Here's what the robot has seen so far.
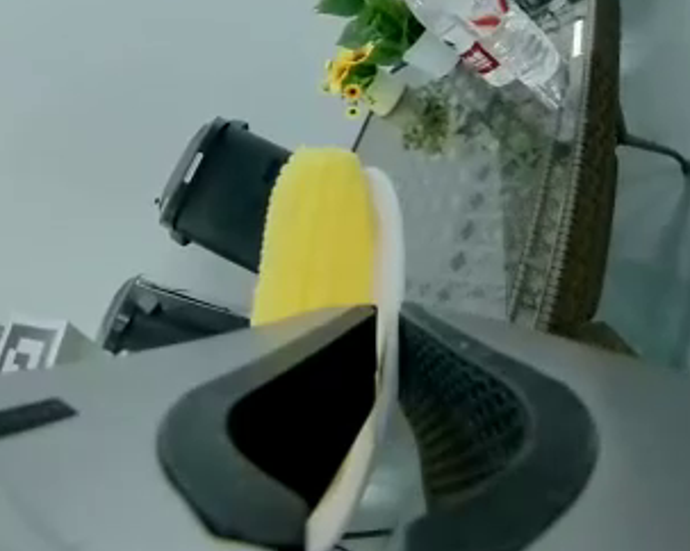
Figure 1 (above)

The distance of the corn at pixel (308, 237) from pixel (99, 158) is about 6.6 ft.
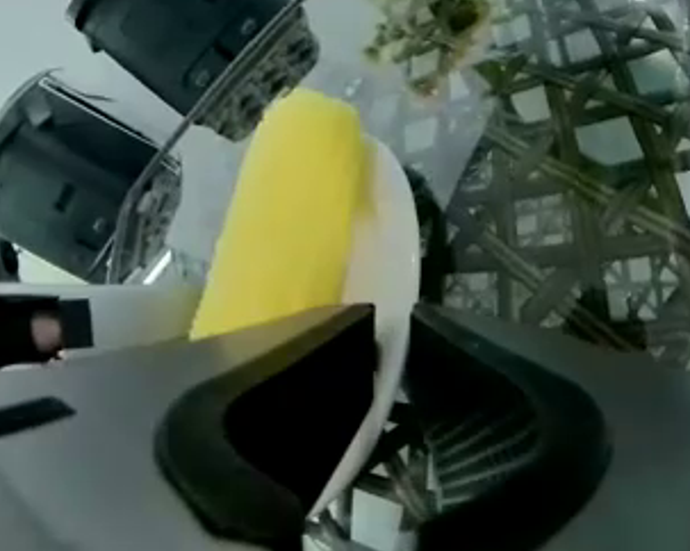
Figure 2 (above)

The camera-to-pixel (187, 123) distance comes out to 1.4 ft.
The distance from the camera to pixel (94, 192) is 3.6 ft.
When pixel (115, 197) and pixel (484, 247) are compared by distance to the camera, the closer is pixel (484, 247).
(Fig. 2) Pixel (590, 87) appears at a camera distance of 0.3 ft.
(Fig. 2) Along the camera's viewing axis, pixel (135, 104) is 4.3 ft out.
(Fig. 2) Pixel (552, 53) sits 0.4 ft from the camera.
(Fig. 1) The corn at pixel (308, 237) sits 0.5 ft from the camera.
